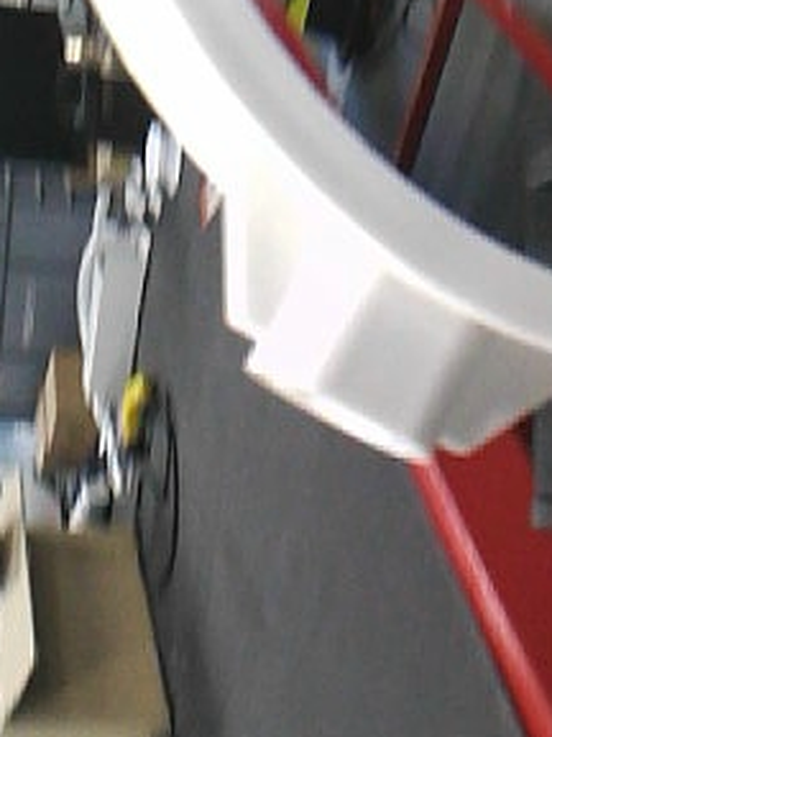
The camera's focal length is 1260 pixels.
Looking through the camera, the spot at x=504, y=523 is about 93 cm away.
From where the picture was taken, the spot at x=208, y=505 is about 153 cm away.
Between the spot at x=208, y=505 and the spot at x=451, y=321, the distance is 145 cm.
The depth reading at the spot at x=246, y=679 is 135 cm.
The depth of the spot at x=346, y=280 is 10 cm.
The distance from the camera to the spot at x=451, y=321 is 10 cm.
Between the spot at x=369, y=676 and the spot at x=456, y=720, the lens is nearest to the spot at x=456, y=720.
